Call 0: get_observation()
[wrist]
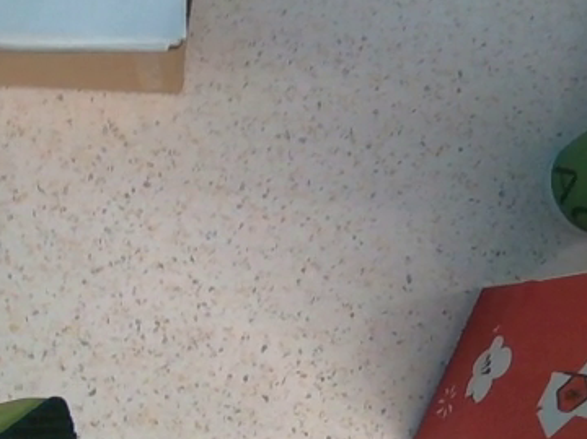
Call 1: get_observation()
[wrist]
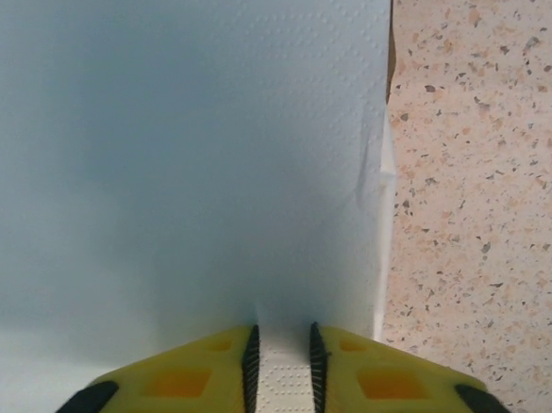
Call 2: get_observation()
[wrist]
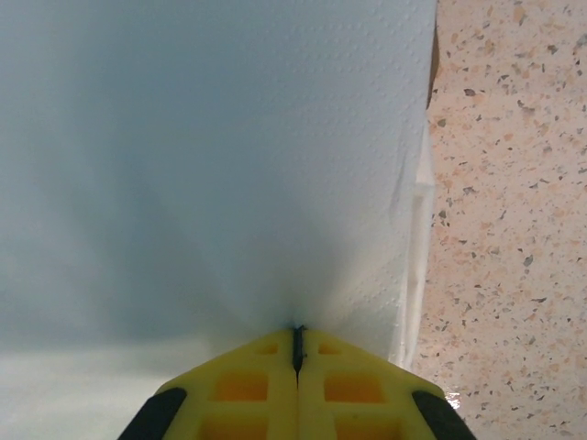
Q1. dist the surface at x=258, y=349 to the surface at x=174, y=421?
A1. 2.6 centimetres

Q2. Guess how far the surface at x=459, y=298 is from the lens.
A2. 13.6 centimetres

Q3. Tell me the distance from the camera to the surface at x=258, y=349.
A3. 7.8 centimetres

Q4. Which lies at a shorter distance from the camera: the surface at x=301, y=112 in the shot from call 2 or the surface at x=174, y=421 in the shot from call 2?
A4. the surface at x=174, y=421 in the shot from call 2

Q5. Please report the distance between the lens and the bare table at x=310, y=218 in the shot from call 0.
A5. 37.7 centimetres

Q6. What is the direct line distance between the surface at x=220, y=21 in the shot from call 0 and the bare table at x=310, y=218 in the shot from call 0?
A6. 13.4 centimetres

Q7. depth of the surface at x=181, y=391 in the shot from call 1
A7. 7.1 centimetres

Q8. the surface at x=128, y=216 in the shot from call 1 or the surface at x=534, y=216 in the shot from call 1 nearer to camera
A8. the surface at x=128, y=216 in the shot from call 1

